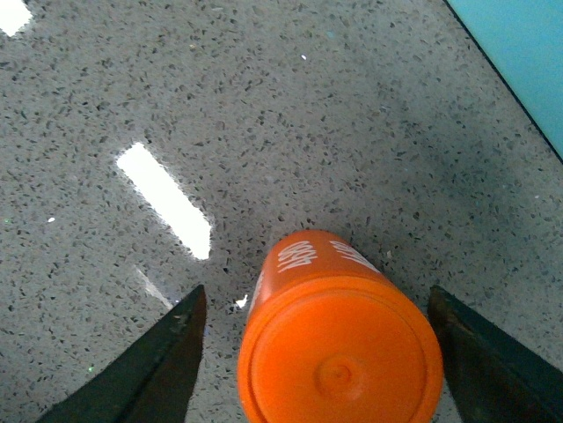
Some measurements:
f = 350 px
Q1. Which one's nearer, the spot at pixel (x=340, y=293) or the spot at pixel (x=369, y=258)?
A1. The spot at pixel (x=340, y=293) is in front.

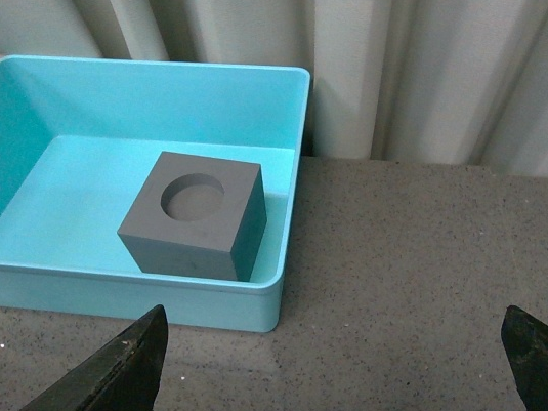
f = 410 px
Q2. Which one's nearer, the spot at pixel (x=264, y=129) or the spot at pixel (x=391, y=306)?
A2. The spot at pixel (x=391, y=306) is in front.

